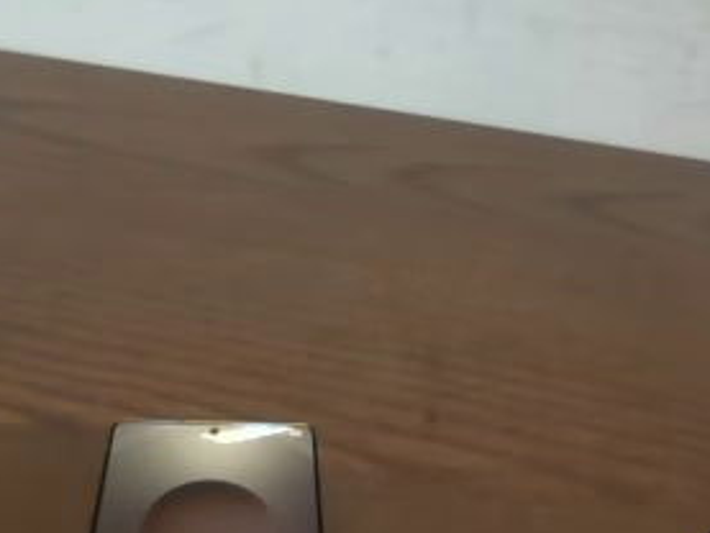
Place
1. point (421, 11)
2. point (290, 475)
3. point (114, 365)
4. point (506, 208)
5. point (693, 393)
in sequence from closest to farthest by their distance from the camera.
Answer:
point (290, 475) → point (114, 365) → point (693, 393) → point (506, 208) → point (421, 11)

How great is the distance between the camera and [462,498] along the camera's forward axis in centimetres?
31.8

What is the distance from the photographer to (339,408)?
0.35 metres

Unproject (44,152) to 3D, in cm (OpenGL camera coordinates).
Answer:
(-17.8, 6.6, -47.5)

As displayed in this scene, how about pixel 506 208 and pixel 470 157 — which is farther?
pixel 470 157

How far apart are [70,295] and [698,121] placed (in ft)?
1.51

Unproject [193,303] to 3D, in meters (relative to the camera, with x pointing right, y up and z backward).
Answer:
(-0.075, -0.017, -0.387)

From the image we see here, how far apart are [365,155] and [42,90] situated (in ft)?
0.71

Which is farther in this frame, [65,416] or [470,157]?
[470,157]

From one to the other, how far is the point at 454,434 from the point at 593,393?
0.08 meters

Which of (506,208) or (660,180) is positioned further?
(660,180)

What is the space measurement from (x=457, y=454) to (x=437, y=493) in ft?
0.08

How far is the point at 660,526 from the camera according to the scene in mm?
322

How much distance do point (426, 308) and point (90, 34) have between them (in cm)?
33.0

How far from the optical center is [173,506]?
292 millimetres

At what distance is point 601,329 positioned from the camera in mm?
423

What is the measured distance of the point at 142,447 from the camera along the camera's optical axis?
0.986 ft

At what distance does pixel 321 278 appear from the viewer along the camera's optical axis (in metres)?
0.42

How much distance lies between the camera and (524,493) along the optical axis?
326 mm

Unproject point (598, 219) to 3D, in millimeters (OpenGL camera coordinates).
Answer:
(152, 30, -520)

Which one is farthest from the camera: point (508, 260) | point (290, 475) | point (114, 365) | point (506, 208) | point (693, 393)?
point (506, 208)

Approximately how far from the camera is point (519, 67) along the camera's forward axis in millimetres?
583

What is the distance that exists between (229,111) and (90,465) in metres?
0.31
